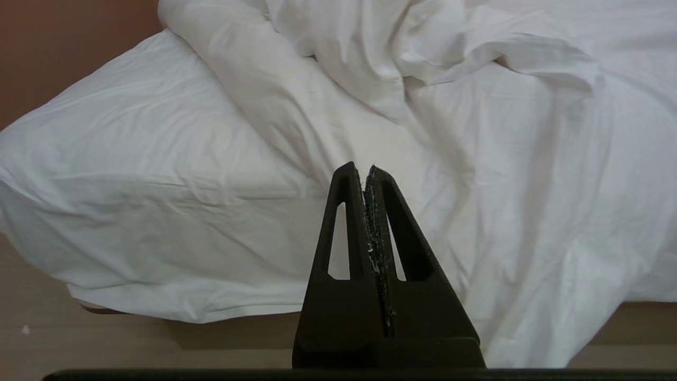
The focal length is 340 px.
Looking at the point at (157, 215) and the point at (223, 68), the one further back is the point at (223, 68).
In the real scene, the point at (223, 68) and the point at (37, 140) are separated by 291 millimeters, point to point.
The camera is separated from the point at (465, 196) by 343 millimeters.
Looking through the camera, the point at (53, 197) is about 478 millimeters away.
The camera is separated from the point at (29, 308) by 905 millimeters.
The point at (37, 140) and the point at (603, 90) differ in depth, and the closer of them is the point at (603, 90).
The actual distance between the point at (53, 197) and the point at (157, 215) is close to 147 millimeters.
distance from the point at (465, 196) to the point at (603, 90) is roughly 161 millimeters
